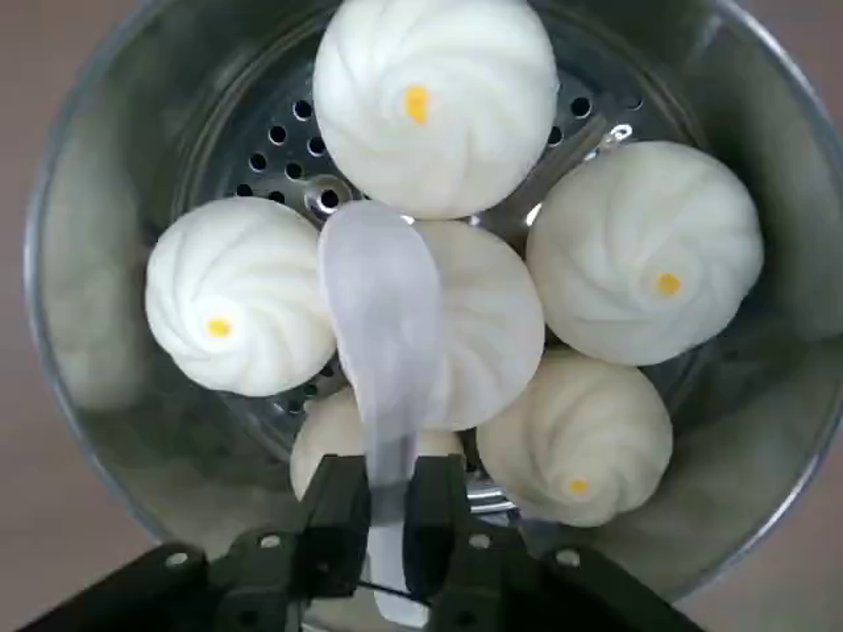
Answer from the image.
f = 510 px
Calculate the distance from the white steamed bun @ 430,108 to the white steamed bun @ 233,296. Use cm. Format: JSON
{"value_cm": 9.2}
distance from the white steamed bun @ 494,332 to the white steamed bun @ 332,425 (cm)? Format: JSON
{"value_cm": 8.8}
